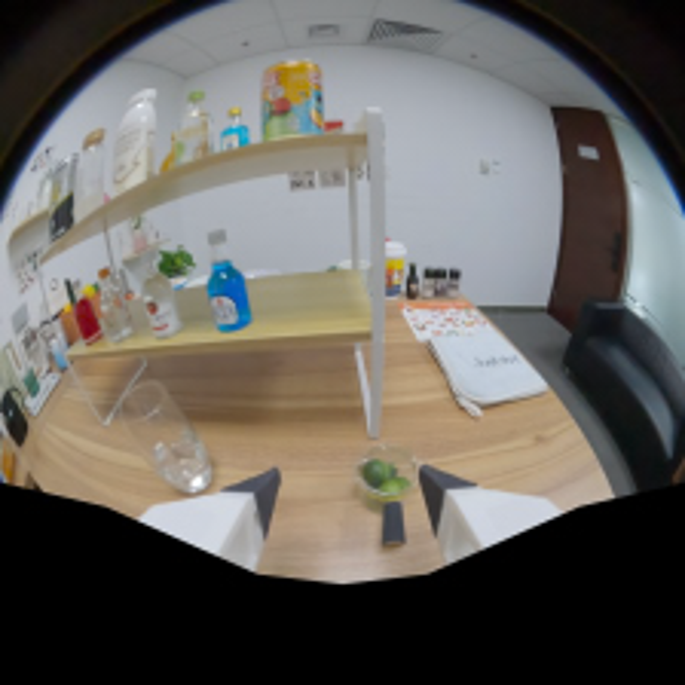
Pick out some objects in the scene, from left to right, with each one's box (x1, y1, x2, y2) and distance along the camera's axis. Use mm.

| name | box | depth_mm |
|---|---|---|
| clear drinking glass | [122, 379, 211, 492] | 186 |
| clear glass bottle | [141, 254, 183, 339] | 224 |
| green potted plant | [159, 245, 196, 281] | 1250 |
| blue liquid bottle | [208, 229, 251, 333] | 231 |
| clear glass bottle | [220, 107, 251, 150] | 226 |
| clear glass bowl | [355, 443, 419, 502] | 249 |
| green lime | [364, 459, 388, 489] | 238 |
| green lime | [379, 477, 410, 495] | 230 |

